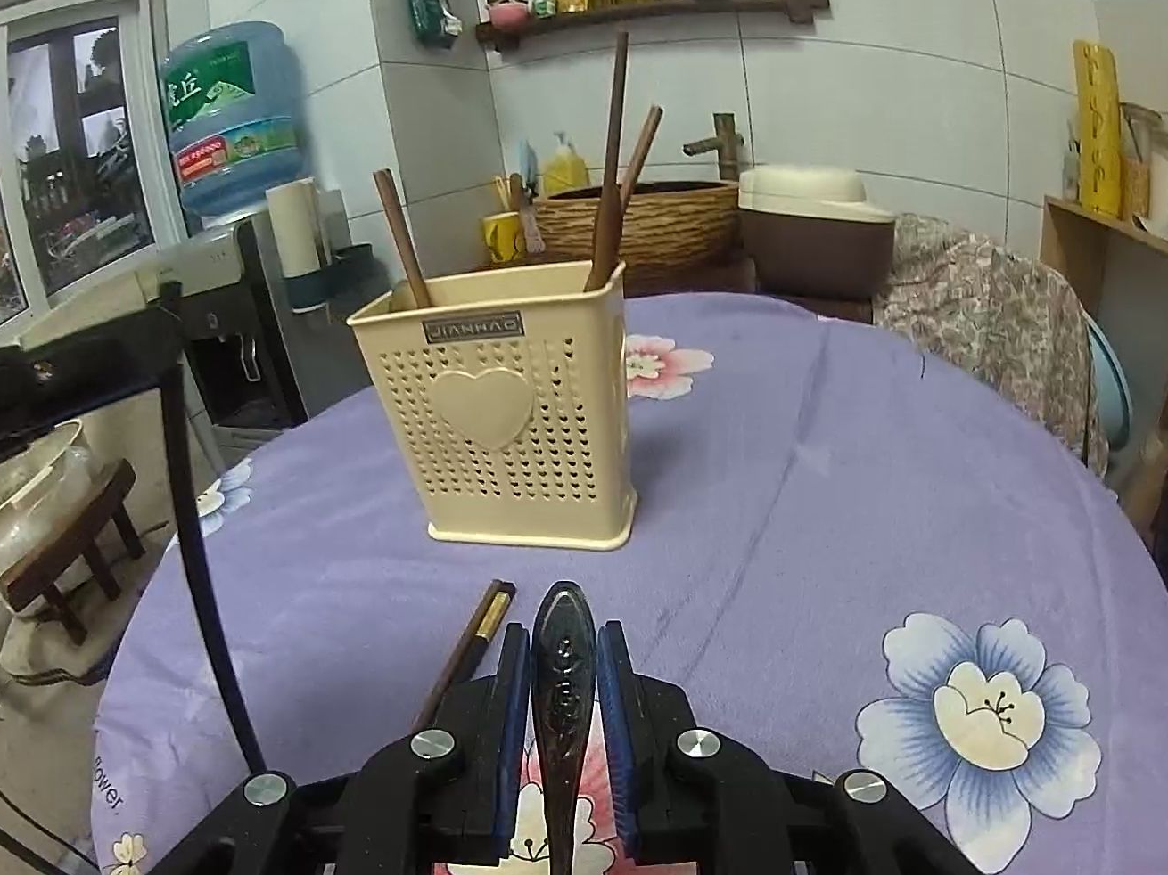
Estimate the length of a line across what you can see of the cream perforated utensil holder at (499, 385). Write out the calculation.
Physical size ~ 16.8 cm
Edges: (484, 271), (498, 543)
Size in pixels = sqrt((498 - 484)**2 + (543 - 271)**2) = 272 px
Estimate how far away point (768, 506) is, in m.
0.333
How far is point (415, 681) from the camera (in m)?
0.264
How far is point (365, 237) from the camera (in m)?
0.958
